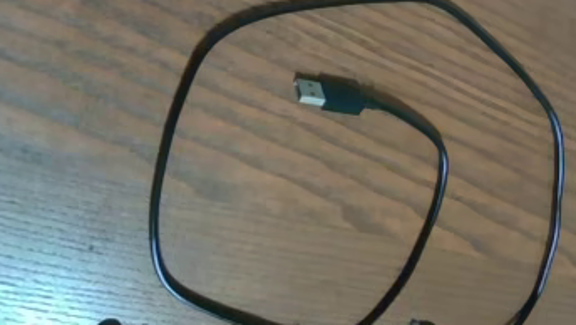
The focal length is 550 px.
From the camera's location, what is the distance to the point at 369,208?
0.293 m

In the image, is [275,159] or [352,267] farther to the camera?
[352,267]

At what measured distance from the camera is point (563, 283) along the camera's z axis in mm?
367

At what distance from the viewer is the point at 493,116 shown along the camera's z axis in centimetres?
31.1

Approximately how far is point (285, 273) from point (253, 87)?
98mm

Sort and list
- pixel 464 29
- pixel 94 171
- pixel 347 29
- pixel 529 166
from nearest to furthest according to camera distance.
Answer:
pixel 94 171
pixel 347 29
pixel 464 29
pixel 529 166

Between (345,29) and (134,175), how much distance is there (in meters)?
0.121

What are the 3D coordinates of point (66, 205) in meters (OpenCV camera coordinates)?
(-0.096, 0.019, 0.232)

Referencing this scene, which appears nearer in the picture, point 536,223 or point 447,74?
point 447,74

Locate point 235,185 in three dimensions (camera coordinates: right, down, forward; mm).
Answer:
(-25, 11, 260)

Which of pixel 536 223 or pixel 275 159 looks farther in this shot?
pixel 536 223

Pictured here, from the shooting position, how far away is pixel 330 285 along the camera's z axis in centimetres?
29.5

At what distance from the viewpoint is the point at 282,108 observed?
26.0 centimetres

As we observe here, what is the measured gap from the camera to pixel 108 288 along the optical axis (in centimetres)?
24.8

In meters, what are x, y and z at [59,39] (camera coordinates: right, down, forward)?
(-0.092, -0.050, 0.216)

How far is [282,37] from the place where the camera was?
9.93 inches

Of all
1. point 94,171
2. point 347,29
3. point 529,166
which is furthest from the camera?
point 529,166

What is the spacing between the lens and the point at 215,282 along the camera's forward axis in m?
0.268

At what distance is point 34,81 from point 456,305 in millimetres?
265

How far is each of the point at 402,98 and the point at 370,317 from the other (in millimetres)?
124

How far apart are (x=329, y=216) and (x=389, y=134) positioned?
0.175 ft

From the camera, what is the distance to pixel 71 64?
0.220m

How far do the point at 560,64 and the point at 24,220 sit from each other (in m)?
0.298
